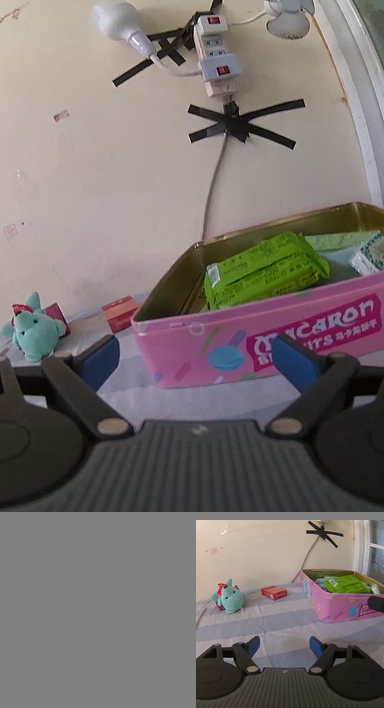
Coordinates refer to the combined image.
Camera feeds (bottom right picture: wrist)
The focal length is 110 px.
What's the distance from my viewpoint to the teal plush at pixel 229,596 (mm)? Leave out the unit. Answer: 267
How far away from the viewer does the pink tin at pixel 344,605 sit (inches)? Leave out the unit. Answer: 8.3
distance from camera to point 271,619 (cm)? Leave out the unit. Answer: 25.5
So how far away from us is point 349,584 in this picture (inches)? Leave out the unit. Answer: 10.6
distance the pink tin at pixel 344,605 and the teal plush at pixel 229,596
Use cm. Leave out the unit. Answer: 29.6
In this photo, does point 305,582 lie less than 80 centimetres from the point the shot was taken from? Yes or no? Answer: yes
